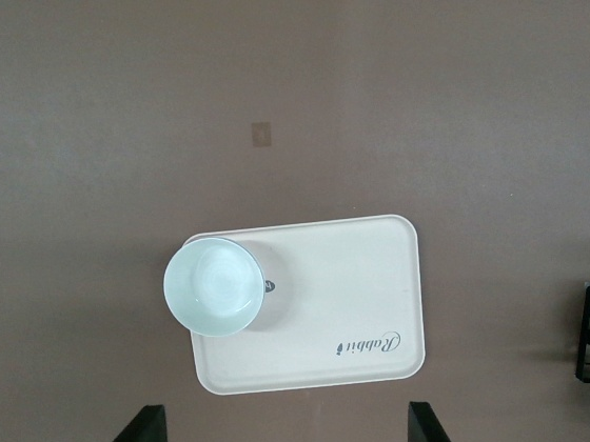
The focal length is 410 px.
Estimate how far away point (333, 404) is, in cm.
56.1
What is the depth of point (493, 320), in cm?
54.1
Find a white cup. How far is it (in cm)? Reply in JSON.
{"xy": [214, 281], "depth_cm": 52.1}
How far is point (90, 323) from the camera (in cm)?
55.1
